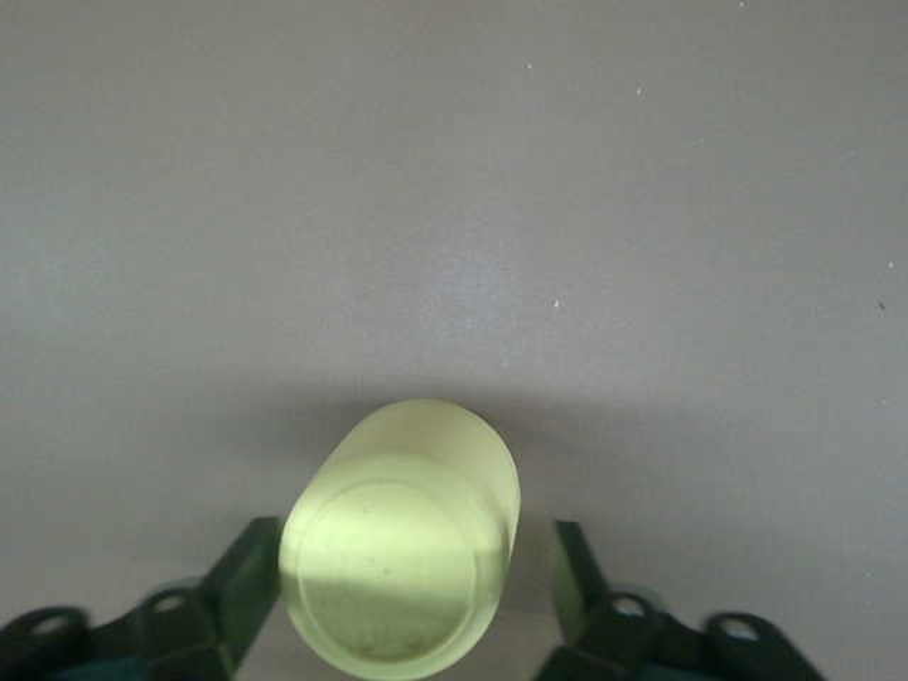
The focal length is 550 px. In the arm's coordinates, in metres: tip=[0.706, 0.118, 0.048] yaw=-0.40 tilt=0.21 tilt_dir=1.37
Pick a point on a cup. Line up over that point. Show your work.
Cup: pixel (402, 528)
Spot straight below the gripper: (421, 542)
Gap right in the image ≈ 0.000 m
Gap up in the image ≈ 0.014 m
Image right, in the arm's axes = (cos(yaw), sin(yaw)) = (cos(-0.40), sin(-0.40)) = (0.921, -0.389)
Image up, in the arm's axes = (-sin(yaw), cos(yaw)) = (0.389, 0.921)
Move = gap right × image right + gap up × image up = 0.000 × (0.921, -0.389) + 0.014 × (0.389, 0.921) = (0.005, 0.013) m
Target = tip + move = (0.706, 0.118) + (0.005, 0.013) = (0.711, 0.131) m
Distance to move = √(0.005² + 0.013²) = 0.014 m
Lined up to begin with (within 0.02 m)? 0.014 < 0.02, so yes
